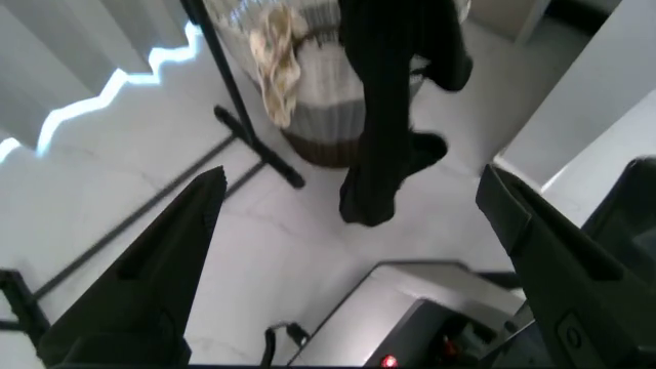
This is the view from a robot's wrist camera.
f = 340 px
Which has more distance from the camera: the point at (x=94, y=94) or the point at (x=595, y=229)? I think the point at (x=94, y=94).
